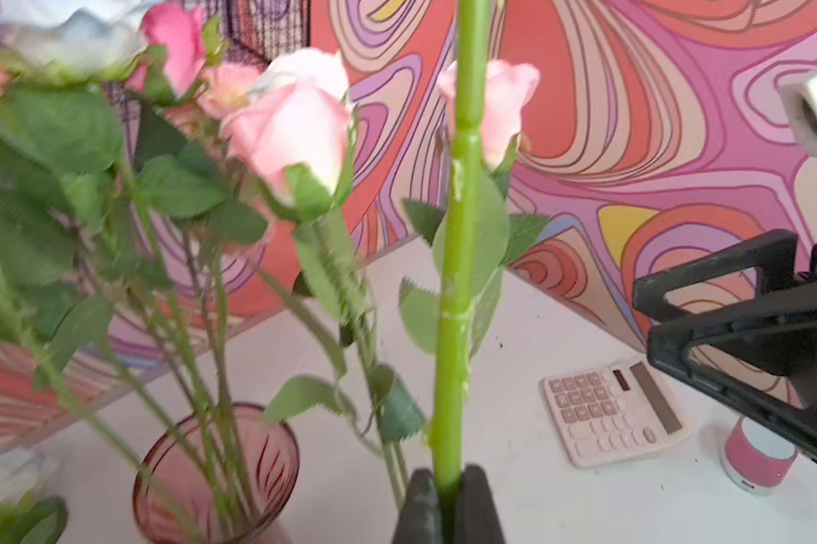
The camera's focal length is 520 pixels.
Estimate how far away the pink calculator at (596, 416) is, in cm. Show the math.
Real span ≈ 14.4 cm
Edges: (556, 425), (671, 400)
Span in pixels = sqrt((671 - 556)^2 + (425 - 400)^2) = 118 px
Distance from the camera = focal length * real span / span in pixels = 520 * 14.4 / 118 = 63.5 cm
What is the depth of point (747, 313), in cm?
20.2
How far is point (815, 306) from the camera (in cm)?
18.9
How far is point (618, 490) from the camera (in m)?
0.578
